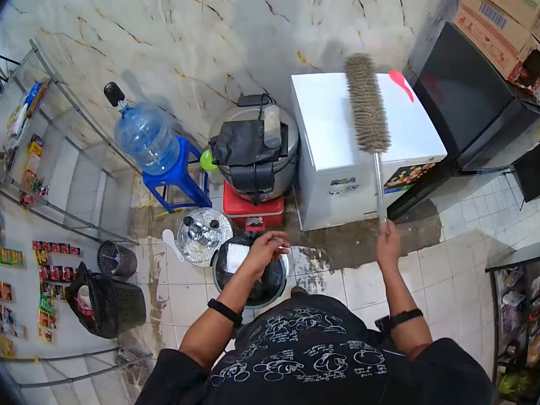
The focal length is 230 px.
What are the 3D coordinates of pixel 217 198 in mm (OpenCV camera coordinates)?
(-400, -31, 1707)

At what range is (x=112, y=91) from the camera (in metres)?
0.71

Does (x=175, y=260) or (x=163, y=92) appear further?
(x=175, y=260)

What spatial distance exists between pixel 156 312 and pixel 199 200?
0.89 metres

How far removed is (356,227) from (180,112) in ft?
4.37

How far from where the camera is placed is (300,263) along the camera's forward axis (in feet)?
4.59

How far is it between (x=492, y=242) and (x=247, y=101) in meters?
2.30

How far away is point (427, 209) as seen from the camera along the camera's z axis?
4.721 feet

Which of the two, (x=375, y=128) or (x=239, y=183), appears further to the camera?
(x=239, y=183)

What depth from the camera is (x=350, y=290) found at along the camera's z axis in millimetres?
1242

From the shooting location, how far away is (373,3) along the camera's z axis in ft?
1.92

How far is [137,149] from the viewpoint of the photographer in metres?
0.97

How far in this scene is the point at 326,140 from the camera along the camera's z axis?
0.69m

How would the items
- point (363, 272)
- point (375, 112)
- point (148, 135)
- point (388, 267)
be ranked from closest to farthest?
point (388, 267)
point (375, 112)
point (148, 135)
point (363, 272)

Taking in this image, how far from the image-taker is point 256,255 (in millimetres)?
492

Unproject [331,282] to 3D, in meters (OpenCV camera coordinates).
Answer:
(0.380, 0.512, 1.337)

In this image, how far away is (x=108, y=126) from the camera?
1191 millimetres

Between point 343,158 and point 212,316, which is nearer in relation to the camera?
point 212,316

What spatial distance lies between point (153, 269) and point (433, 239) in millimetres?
2068

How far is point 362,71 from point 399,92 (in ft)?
1.25

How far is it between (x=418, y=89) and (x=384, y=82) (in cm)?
18.8

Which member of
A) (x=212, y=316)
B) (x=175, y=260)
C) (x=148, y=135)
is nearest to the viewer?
(x=212, y=316)

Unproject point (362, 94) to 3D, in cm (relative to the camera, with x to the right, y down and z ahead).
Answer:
(24.6, -29.4, 53.2)
